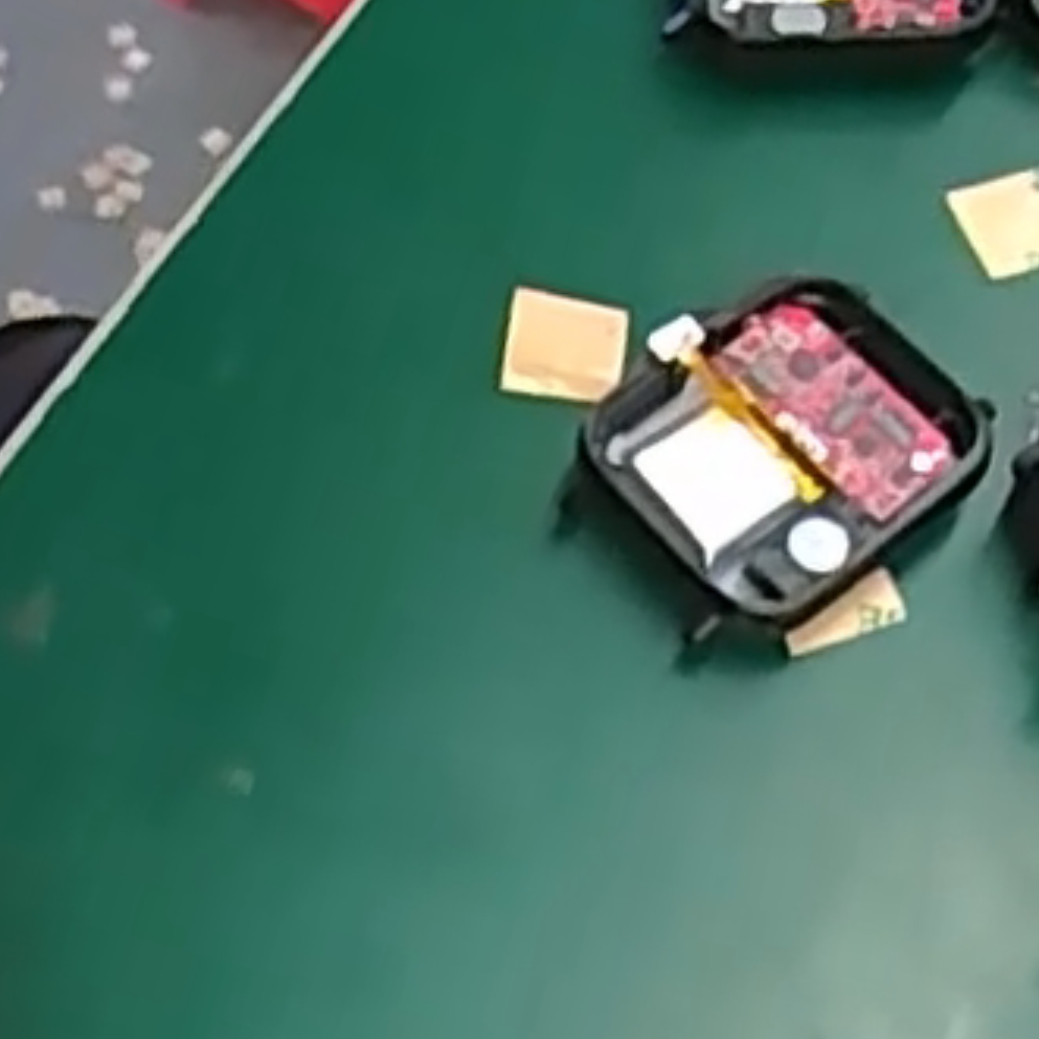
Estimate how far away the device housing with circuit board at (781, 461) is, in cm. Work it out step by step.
Edges: (689, 642), (989, 419)
True size ≈ 4.6 cm
Size in the image = sqrt((989 - 689)^2 + (642 - 419)^2) = 374 px
Focal length ≈ 1980 px
Depth = focal length * true size / size in the image = 1980 * 4.6 / 374 = 24.4 cm
